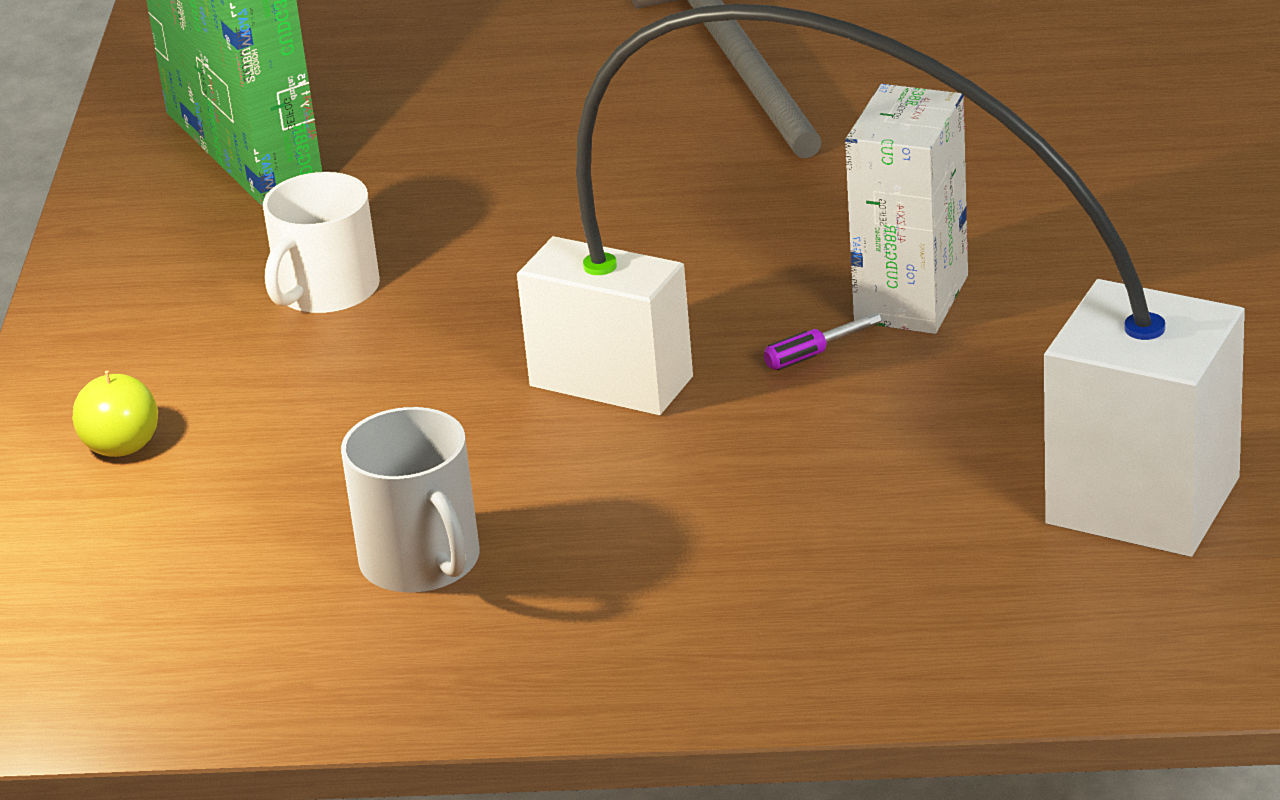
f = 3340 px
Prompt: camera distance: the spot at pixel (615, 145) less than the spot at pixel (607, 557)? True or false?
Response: False

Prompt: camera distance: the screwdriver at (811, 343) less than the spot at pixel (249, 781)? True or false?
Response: False

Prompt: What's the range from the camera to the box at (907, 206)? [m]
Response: 2.48 meters

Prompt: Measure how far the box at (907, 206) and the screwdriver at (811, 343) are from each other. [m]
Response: 0.13 meters

